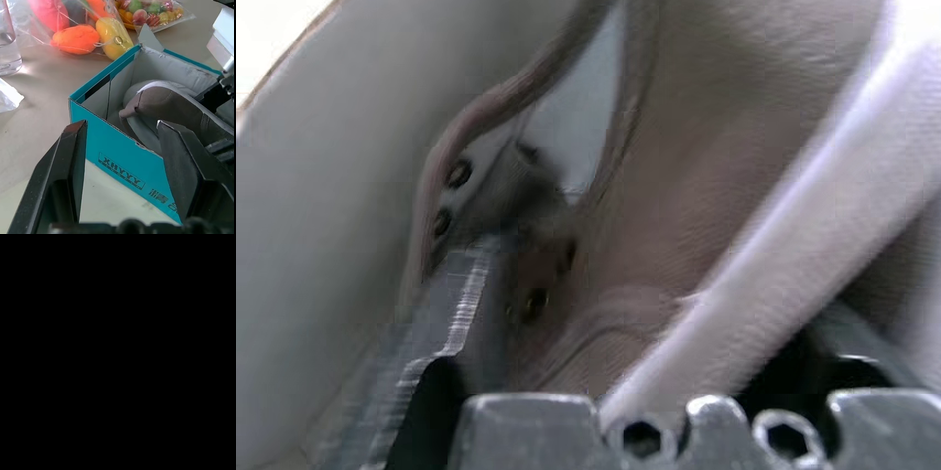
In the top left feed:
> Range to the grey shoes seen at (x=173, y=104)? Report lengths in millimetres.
172mm
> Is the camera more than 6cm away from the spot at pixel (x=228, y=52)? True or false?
True
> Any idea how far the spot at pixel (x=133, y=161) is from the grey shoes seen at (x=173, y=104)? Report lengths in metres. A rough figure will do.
0.06m
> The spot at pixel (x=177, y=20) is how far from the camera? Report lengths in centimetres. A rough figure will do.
43cm
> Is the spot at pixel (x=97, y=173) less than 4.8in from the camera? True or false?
False
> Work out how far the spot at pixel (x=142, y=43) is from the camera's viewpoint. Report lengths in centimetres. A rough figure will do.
21cm
